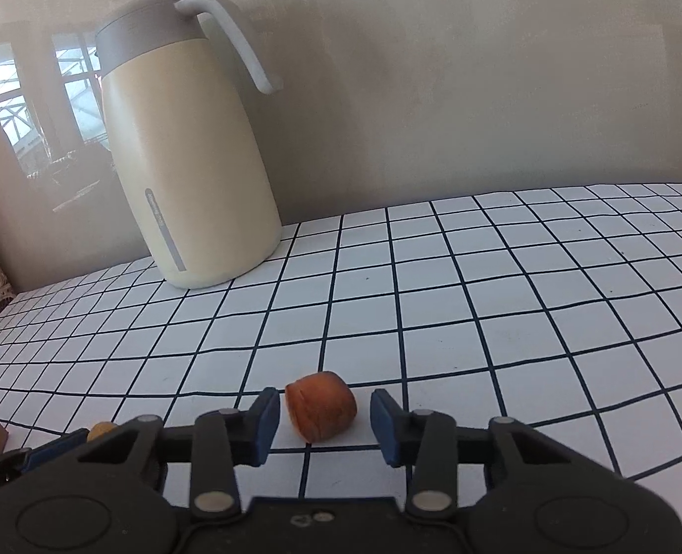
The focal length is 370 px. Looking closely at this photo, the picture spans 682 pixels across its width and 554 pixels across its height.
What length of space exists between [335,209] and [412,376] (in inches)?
10.46

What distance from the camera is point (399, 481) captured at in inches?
5.32

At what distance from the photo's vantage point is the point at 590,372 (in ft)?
0.51

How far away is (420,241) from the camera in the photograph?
0.30 meters

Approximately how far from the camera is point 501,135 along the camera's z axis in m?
0.35

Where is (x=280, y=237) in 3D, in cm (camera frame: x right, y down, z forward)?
(-5.7, -3.8, 35.0)

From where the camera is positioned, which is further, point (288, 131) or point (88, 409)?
point (288, 131)

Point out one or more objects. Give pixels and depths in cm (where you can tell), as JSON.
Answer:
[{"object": "checked tablecloth", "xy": [507, 319], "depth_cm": 20.4}, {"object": "reddish-orange fruit", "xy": [321, 412], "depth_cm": 15.1}, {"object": "held yellow fruit", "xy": [102, 430]}]

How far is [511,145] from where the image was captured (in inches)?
14.13

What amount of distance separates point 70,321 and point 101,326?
75mm

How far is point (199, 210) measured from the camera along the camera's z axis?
28.0cm

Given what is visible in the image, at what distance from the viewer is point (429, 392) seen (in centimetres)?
17.4

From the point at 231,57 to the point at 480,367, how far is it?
13.48 inches

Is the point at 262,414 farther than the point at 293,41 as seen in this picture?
No

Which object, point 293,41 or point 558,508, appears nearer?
point 558,508

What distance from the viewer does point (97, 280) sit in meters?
0.41

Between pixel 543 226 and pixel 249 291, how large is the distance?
0.26 meters

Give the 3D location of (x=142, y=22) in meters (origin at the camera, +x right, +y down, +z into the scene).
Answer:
(-0.151, -0.207, 0.209)
